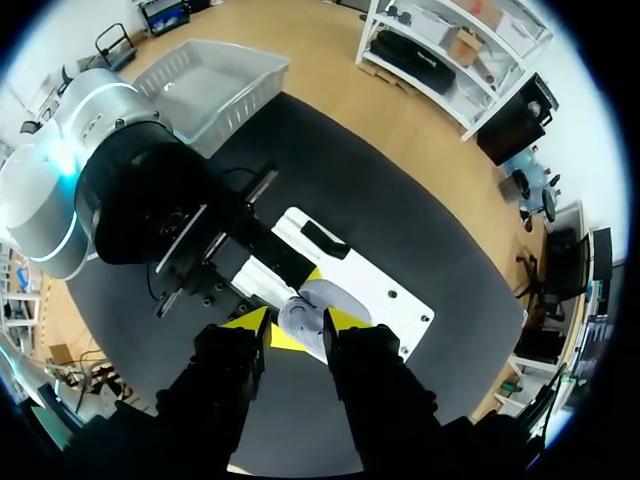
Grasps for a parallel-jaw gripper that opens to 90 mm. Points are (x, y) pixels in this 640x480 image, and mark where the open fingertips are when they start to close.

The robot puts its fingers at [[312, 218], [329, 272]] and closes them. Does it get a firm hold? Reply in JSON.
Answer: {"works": false, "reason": "slips"}

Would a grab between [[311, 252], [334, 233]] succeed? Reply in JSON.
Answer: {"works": true}

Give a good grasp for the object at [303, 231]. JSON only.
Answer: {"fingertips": [[313, 254], [331, 229]]}

